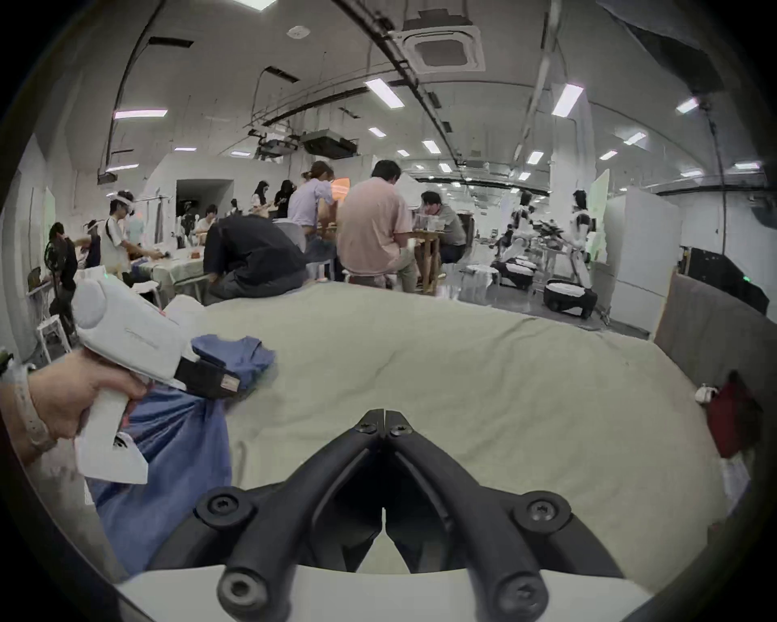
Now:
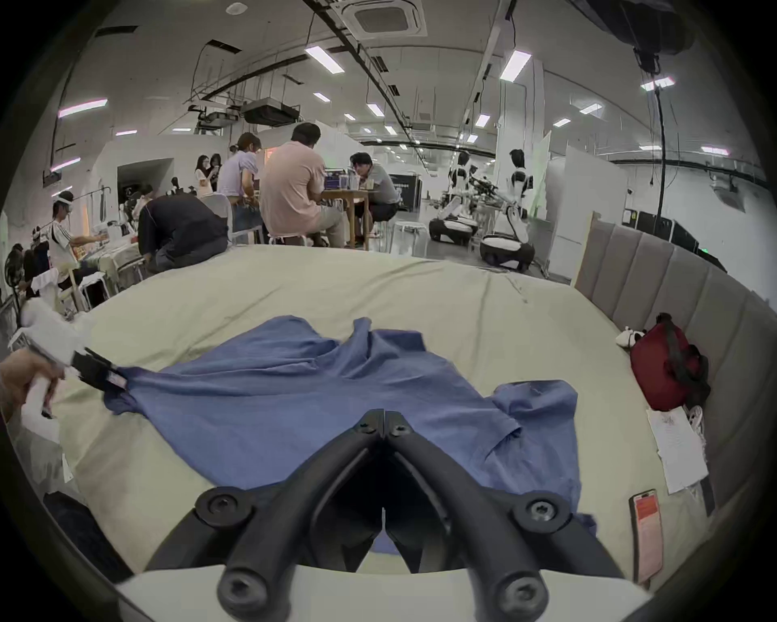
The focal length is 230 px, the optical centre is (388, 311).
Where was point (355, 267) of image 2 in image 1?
[469, 325]
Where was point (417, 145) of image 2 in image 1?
[468, 182]
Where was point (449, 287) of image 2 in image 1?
[566, 352]
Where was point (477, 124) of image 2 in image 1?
[529, 161]
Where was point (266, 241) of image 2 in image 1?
[339, 277]
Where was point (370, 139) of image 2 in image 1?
[423, 175]
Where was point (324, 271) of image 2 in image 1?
[439, 328]
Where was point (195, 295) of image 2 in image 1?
[288, 342]
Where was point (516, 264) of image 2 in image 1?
[580, 310]
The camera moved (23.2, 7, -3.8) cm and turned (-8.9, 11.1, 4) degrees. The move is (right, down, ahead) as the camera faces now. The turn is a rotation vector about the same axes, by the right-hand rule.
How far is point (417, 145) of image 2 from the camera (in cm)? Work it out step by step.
In image 1: (468, 182)
Lens distortion: too large to triangulate
Depth ~ 630.3 cm
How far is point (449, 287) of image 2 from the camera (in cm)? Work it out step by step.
In image 1: (566, 352)
Lens distortion: too large to triangulate
Depth ~ 69.4 cm
